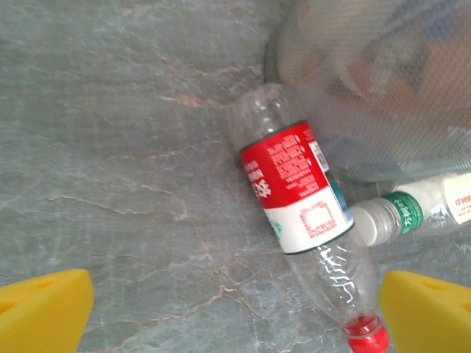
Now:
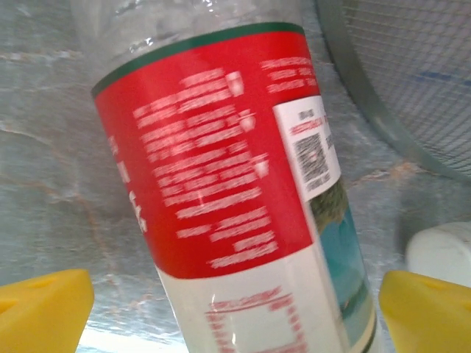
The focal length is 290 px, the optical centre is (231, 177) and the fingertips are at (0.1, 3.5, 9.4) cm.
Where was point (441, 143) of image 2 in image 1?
[342, 166]
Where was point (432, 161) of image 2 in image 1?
[343, 175]
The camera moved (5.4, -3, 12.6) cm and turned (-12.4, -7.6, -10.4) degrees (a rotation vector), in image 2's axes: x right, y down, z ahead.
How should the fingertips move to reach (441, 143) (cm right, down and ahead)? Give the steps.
Same point in image 1: (342, 166)
Lens distortion: small
With the camera's turn undone = (342, 166) rotated by (12.4, 7.6, 10.4) degrees = (398, 125)
Disparity in x = 398 − 441 = -43 px
Pixels from centre = 398 − 231 = 167 px
Depth = (focal length × move right − pixels from centre × move ahead) ÷ disparity = (290 × 5.4 − 167 × 12.6) ÷ (-43) = (1566 − 2104.2) ÷ (-43) = -538.2 ÷ (-43) = 12.5 cm
Right of the camera = (x − centre x) × depth ÷ focal length = (441 − 231) × 12.5 ÷ 290 = 9.1 cm
Down from the camera = (y − centre y) × depth ÷ focal length = (143 − 177) × 12.5 ÷ 290 = -1.5 cm
Offset = (right, down, depth) − fingertips = (9.1, -1.5, 12.5) − (0.1, 3.5, 9.4) = (9.0, -5.0, 3.1) cm
Between the fingers? no
